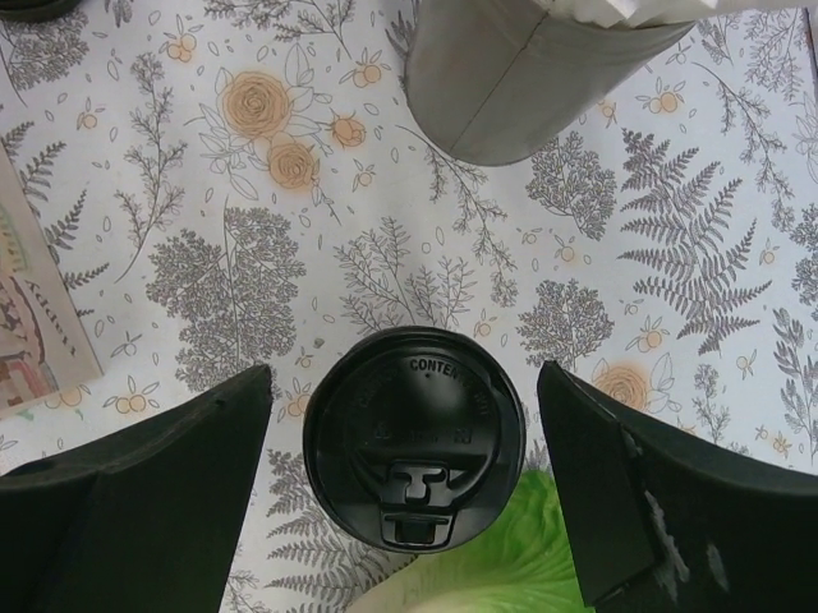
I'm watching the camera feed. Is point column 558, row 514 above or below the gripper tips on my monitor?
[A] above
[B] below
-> B
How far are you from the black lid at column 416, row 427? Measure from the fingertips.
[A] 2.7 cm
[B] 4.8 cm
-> B
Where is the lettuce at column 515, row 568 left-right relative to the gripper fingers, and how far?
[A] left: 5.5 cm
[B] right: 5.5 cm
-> B
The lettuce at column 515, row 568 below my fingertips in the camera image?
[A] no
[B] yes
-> B
